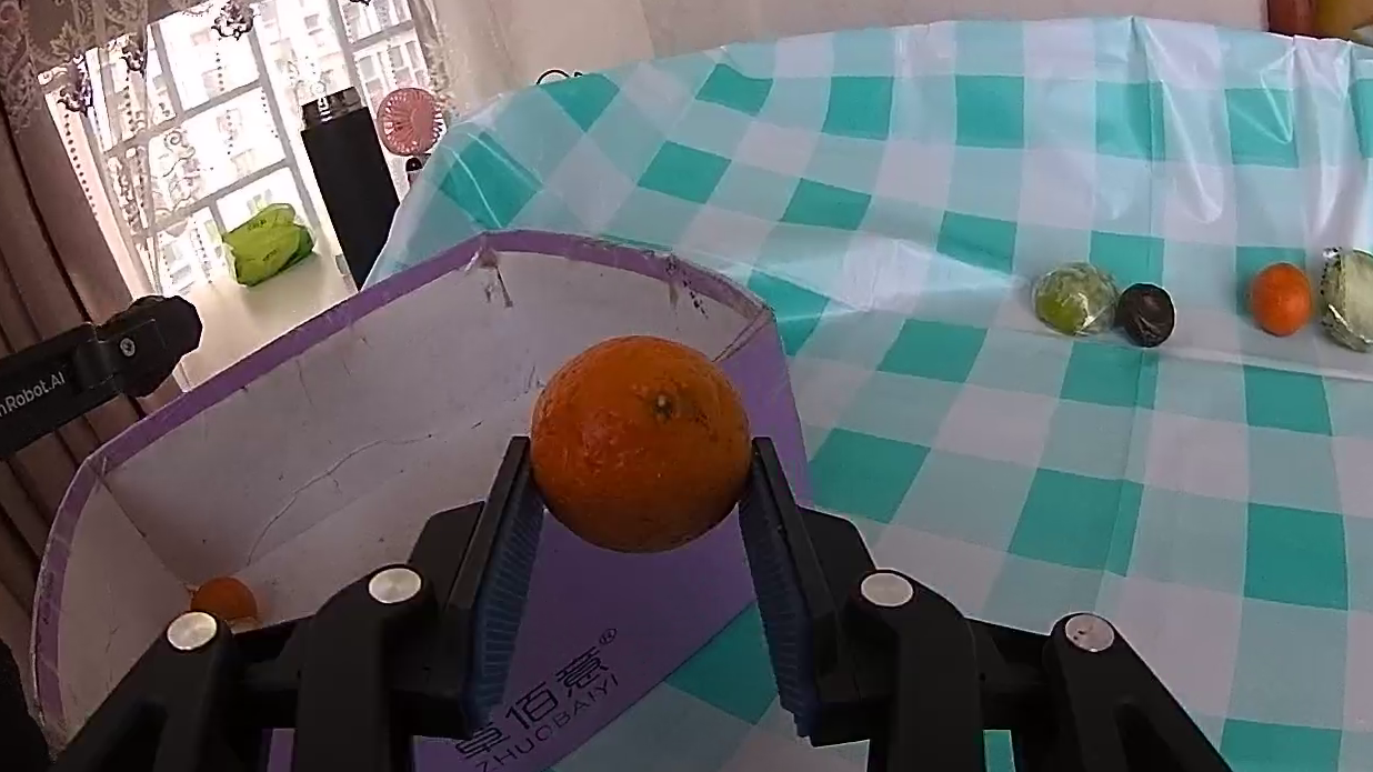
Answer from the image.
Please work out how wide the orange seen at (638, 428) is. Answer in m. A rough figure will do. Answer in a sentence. The orange seen at (638, 428) measures 0.04 m across.
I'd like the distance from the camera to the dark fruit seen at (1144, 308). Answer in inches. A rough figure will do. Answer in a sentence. The estimated depth of the dark fruit seen at (1144, 308) from the camera is 13 in.
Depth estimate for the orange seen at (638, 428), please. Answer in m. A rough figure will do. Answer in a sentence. The z-distance from the camera to the orange seen at (638, 428) is 0.10 m.
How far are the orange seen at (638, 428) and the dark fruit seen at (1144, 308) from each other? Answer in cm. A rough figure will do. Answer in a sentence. From the orange seen at (638, 428) to the dark fruit seen at (1144, 308) it is 37 cm.
